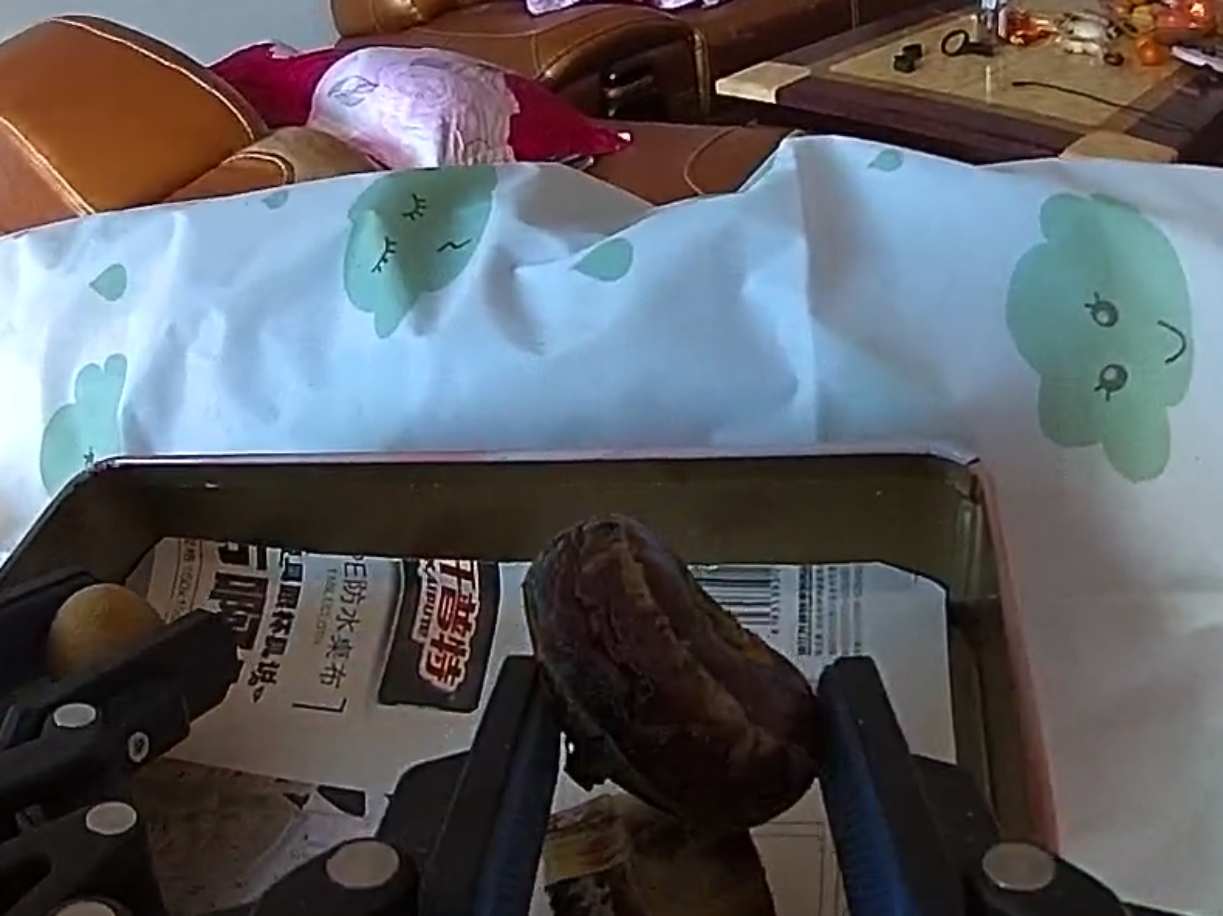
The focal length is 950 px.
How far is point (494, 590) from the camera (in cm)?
20.3
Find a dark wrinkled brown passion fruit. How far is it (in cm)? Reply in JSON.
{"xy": [681, 703], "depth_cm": 10.1}
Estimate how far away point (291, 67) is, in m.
1.327
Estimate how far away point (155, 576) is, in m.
0.210
